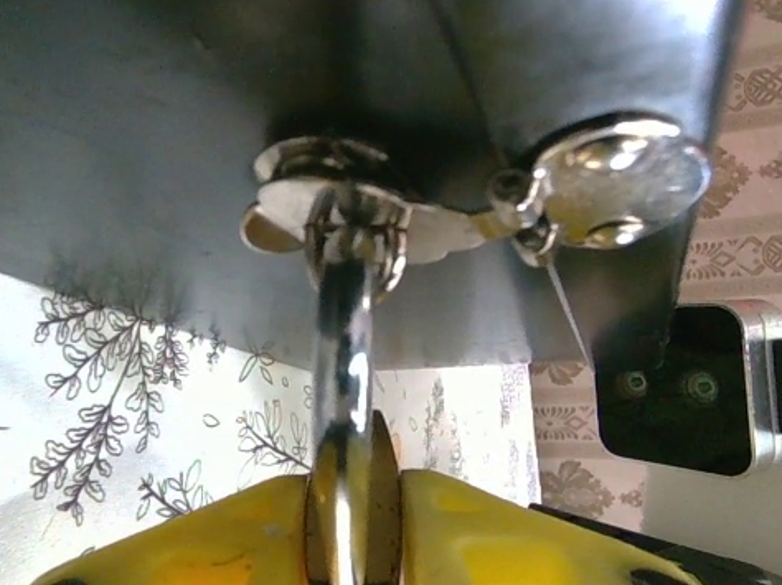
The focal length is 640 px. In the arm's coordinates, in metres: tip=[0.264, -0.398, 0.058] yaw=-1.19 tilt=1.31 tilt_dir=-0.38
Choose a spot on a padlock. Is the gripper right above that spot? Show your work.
Padlock: pixel (347, 566)
Going straight down, the gripper lands at: (137, 504)
Offset right in the image: about -0.020 m, after correcting for the viewing angle (in raw pixels, the point is right of the landing spot)
Offset up in the image: about -0.006 m
Image right, in the arm's axes = (cos(yaw), sin(yaw)) = (cos(-1.19), sin(-1.19)) = (0.372, -0.928)
Image up, in the arm's axes = (-sin(yaw), cos(yaw)) = (0.928, 0.372)
Move = offset right * image right + offset up * image up = -0.020 * (0.372, -0.928) + (-0.006) * (0.928, 0.372) = (-0.013, 0.016) m
Target = tip + move = (0.264, -0.398) + (-0.013, 0.016) = (0.251, -0.382) m
Distance to move = sqrt((-0.013)^2 + 0.016^2) = 0.021 m
Lined up (within 0.02 m)? 0.021 >= 0.02, so no
